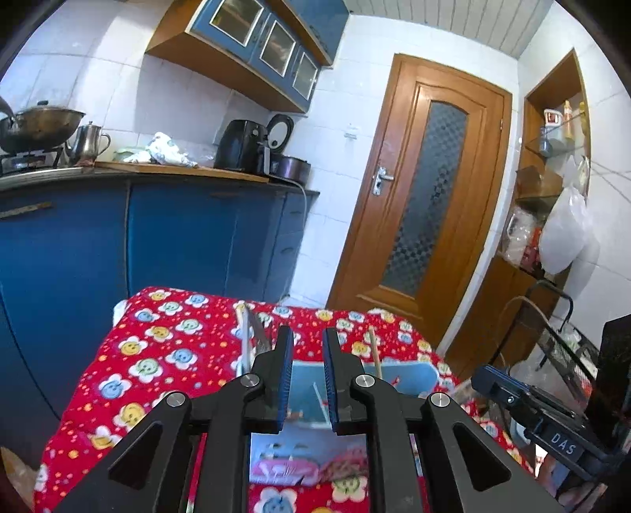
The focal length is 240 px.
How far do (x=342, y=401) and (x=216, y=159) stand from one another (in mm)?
1298

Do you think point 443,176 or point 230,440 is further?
point 443,176

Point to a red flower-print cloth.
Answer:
(166, 355)

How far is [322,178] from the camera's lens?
1528 millimetres

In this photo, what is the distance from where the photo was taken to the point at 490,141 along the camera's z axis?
3.464ft

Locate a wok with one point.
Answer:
[40,126]

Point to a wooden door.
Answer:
(426, 190)

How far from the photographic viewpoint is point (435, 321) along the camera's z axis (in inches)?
57.57

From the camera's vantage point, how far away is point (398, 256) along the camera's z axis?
1.467 metres

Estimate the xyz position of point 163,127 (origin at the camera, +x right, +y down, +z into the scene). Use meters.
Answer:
(-0.691, -0.676, 0.851)

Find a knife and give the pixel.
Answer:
(261,336)

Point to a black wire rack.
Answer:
[564,347]

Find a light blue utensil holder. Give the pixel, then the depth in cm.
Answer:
[308, 391], 19.6 cm

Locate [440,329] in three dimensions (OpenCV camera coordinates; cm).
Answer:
(88.7, 40.2, 145.8)

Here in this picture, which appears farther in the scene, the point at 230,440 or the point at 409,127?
the point at 409,127

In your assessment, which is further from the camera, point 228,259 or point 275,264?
point 275,264

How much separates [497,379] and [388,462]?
144 millimetres

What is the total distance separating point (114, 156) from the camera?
2.110ft

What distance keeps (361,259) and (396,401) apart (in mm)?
1510

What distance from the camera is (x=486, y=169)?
1122 mm

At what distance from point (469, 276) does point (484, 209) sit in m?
0.440

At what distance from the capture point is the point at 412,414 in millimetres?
64

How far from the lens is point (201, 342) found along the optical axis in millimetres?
312
